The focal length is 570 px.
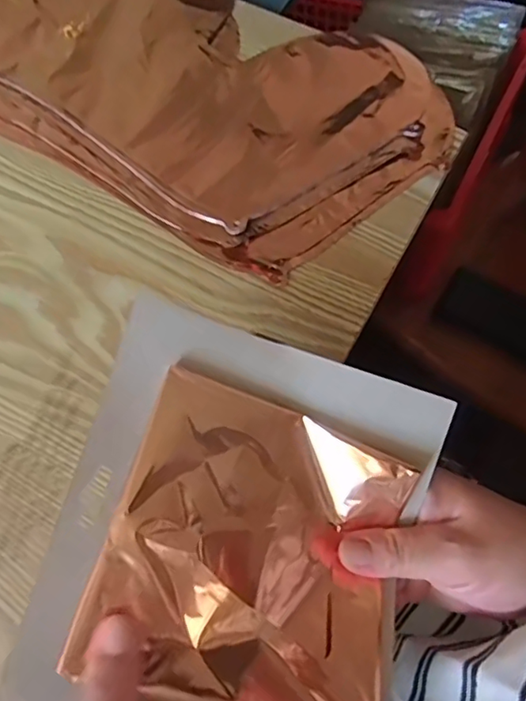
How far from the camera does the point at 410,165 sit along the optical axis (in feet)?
1.412

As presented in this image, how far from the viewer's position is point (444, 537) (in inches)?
10.51

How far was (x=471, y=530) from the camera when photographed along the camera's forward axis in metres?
0.268

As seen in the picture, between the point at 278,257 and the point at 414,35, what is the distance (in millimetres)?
576

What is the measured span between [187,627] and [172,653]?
0.038ft

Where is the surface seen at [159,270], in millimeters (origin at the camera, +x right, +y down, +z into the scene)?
(-72, -55, 391)

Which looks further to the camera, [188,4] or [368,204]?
[188,4]

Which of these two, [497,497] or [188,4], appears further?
[188,4]

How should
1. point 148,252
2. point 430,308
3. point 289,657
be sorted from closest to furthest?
point 289,657 < point 148,252 < point 430,308

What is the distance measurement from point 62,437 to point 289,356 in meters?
0.158

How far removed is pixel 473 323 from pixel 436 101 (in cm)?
35.6

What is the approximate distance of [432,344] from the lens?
2.438 ft

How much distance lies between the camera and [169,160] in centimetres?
42.1

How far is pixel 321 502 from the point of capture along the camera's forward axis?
0.275 metres

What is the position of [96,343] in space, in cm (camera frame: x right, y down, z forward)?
(-11.0, -0.5, 36.7)

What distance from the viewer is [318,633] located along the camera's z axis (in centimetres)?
25.2

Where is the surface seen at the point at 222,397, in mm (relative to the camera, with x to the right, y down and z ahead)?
(-19, 22, 270)

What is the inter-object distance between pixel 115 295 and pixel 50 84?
0.196 meters

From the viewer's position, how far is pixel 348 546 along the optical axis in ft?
0.888

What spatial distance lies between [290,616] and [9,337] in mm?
250

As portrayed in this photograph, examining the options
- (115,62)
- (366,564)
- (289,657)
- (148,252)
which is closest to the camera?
(289,657)

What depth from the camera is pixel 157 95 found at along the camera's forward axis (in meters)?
0.444

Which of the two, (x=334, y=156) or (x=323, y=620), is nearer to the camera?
(x=323, y=620)
